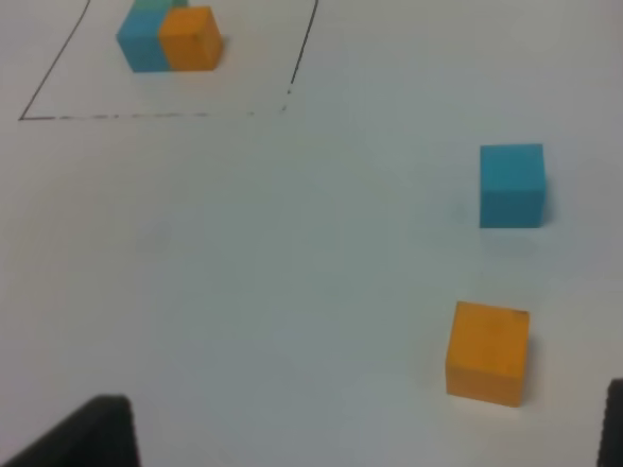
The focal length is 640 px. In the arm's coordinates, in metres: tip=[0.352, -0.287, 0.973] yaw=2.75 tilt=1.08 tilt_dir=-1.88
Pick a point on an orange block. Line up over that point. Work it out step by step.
Orange block: at (489, 334)
Going straight down, the gripper lands: below the picture
Offset right in the picture ≈ 0.048 m
Offset up in the picture ≈ 0.137 m
Picture right, in the arm's axes = (cos(yaw), sin(yaw)) = (cos(2.75), sin(2.75)) = (-0.924, 0.382)
Picture up, in the arm's axes = (-sin(yaw), cos(yaw)) = (-0.382, -0.924)
Move = offset right × picture right + offset up × picture up = 0.048 × (-0.924, 0.382) + 0.137 × (-0.382, -0.924) = (-0.097, -0.108) m
New position = tip + move = (0.352, -0.287) + (-0.097, -0.108) = (0.255, -0.395) m
Length of the move = √((-0.097)² + (-0.108)²) = 0.145 m
Lined up before the move (within 0.02 m)? 0.145 ≥ 0.02, so no
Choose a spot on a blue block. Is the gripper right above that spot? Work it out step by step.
Blue block: at (513, 169)
Going straight down, the gripper lands: below the picture
Offset right in the picture ≈ 0.082 m
Offset up in the picture ≈ 0.255 m
Picture right, in the arm's axes = (cos(yaw), sin(yaw)) = (cos(2.75), sin(2.75)) = (-0.924, 0.382)
Picture up, in the arm's axes = (-sin(yaw), cos(yaw)) = (-0.382, -0.924)
Move = offset right × picture right + offset up × picture up = 0.082 × (-0.924, 0.382) + 0.255 × (-0.382, -0.924) = (-0.173, -0.204) m
New position = tip + move = (0.352, -0.287) + (-0.173, -0.204) = (0.179, -0.491) m
Length of the move = √((-0.173)² + (-0.204)²) = 0.267 m
Lined up (within 0.02 m)? 0.267 ≥ 0.02, so no
